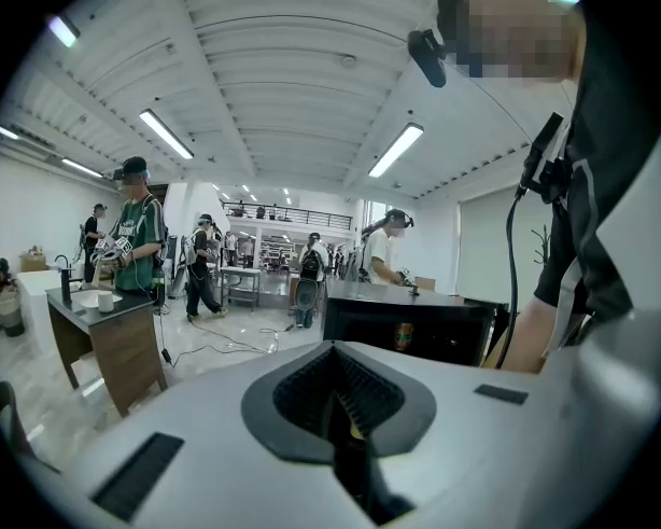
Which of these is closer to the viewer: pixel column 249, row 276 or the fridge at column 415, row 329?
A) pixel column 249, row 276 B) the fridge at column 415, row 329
B) the fridge at column 415, row 329
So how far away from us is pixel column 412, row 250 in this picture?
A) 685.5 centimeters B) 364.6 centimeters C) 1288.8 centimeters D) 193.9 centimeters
B) 364.6 centimeters
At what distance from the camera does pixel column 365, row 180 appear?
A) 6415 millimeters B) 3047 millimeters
B) 3047 millimeters
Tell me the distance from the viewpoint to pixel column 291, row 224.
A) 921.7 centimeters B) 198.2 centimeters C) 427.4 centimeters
C) 427.4 centimeters
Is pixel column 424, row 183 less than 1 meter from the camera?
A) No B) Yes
A) No
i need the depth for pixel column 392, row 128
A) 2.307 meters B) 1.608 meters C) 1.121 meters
B) 1.608 meters
